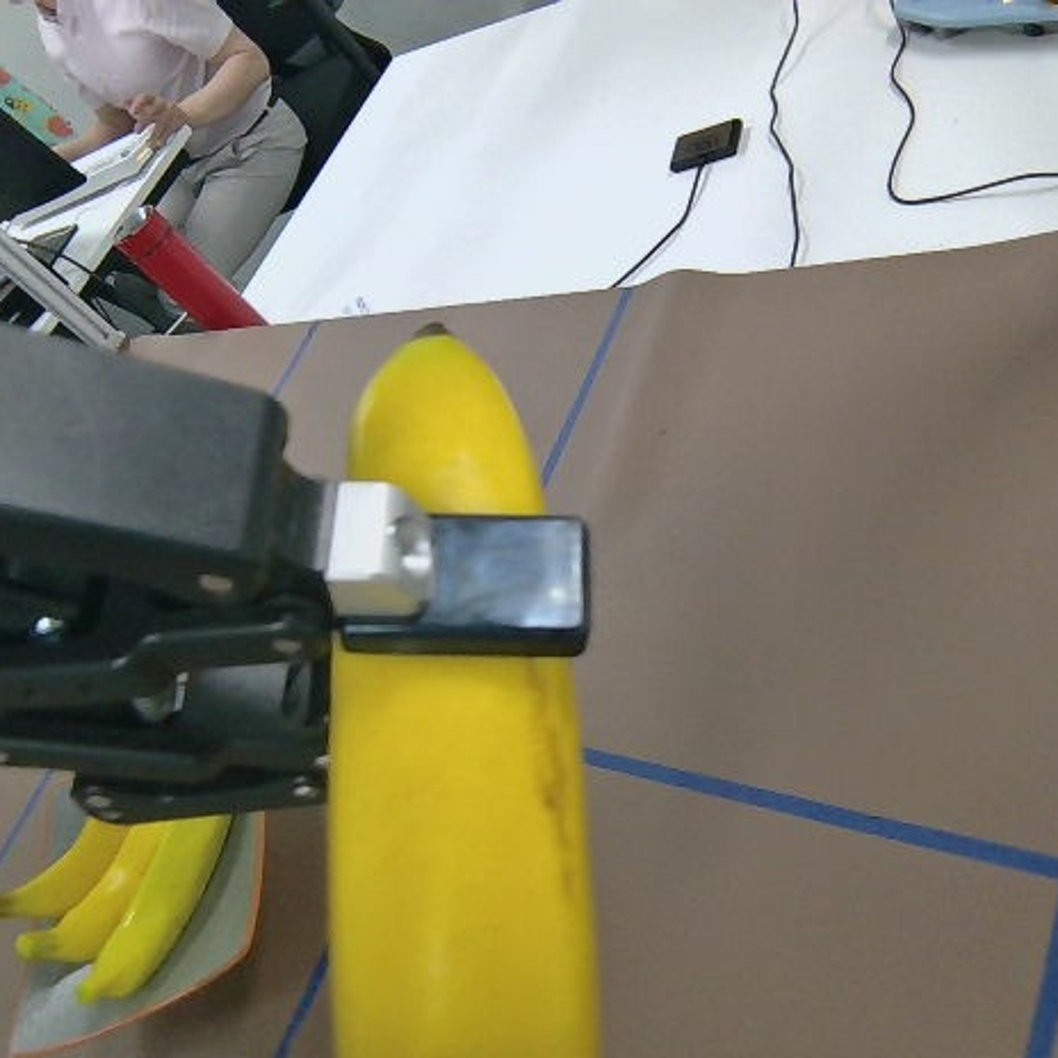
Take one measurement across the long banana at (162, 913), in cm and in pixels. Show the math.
True size ~ 3.9 cm
Endpoints: (134, 898), (186, 926)
Size in pixels = sqrt((186 - 134)**2 + (926 - 898)**2) = 59 px
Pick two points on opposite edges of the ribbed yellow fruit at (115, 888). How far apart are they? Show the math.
True size ~ 10.3 cm
Endpoints: (43, 959), (156, 849)
Size in pixels = sqrt((156 - 43)**2 + (959 - 849)**2) = 158 px
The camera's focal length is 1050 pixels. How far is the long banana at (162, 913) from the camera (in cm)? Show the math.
Distance = focal length * true size / size in pixels = 1050 * 3.9 / 59 = 69.4 cm
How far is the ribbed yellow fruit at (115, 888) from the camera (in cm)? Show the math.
Distance = focal length * true size / size in pixels = 1050 * 10.3 / 158 = 68.4 cm
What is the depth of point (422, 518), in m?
0.163
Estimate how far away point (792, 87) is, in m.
1.095
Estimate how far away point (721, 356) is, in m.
0.778
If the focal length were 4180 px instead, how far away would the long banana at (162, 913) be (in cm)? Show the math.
Distance = focal length * true size / size in pixels = 4180 * 3.9 / 59 = 276.3 cm
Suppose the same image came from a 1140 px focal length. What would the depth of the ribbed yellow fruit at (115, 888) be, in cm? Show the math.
Distance = focal length * true size / size in pixels = 1140 * 10.3 / 158 = 74.3 cm
